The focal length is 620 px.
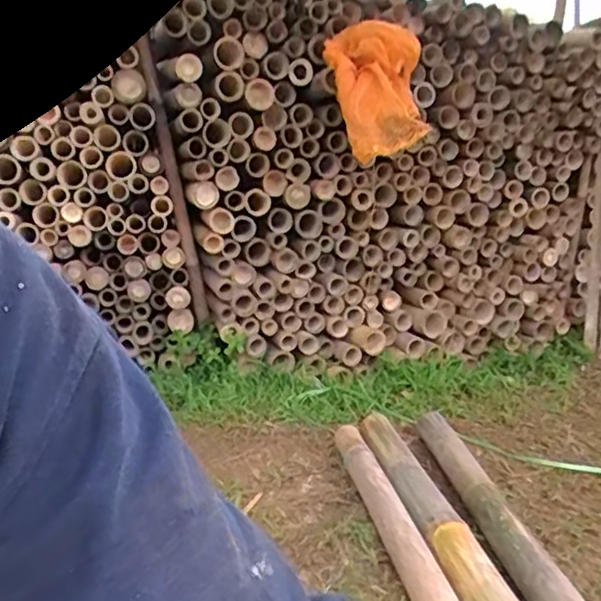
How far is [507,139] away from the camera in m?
2.040

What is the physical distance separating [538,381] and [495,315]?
0.289 m

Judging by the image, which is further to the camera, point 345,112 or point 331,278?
point 331,278

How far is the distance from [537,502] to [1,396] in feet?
4.160

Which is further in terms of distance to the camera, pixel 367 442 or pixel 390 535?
pixel 367 442

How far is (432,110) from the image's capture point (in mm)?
2055

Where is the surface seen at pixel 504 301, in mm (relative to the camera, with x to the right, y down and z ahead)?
(728, 5, 2203)

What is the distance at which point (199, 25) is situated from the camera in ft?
5.561

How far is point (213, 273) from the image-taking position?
194.1cm

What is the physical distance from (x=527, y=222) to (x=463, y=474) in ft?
4.251

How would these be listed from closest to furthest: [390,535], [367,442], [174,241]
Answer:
[390,535], [367,442], [174,241]

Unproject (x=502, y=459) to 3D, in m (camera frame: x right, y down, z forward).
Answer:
(0.464, 0.365, 1.418)

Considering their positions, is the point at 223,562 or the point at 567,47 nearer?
the point at 223,562

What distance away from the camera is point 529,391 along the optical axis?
197.6cm

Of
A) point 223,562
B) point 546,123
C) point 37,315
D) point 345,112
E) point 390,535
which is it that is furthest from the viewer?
point 546,123

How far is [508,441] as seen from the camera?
158.2 cm

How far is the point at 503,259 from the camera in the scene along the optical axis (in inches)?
85.47

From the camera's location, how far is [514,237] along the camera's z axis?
2159 millimetres

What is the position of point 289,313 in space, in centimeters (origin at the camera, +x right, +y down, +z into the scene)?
(-3.7, 4.3, 201.5)

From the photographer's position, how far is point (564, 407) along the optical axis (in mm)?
1773

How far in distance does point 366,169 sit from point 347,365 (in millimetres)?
632

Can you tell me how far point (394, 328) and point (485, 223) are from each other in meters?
0.508

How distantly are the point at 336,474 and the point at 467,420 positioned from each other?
474 millimetres
